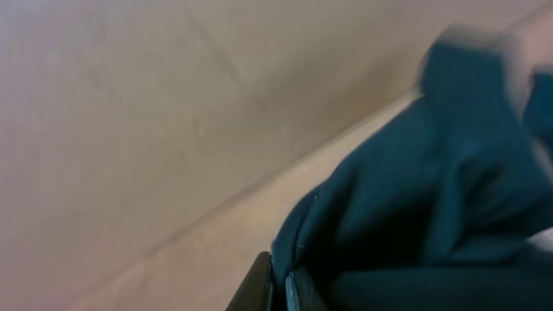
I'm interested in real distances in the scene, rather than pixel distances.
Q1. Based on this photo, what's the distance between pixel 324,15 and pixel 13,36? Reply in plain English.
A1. Around 0.354m, point to point.

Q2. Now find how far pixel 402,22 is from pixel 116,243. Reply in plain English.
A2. Close to 0.668m.

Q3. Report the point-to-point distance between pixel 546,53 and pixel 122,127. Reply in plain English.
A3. It's about 0.654m.

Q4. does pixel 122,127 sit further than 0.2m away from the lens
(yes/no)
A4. yes

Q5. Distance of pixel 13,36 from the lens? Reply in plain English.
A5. 0.315m from the camera.

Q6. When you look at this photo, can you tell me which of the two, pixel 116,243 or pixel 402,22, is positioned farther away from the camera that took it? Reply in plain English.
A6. Probably pixel 116,243.

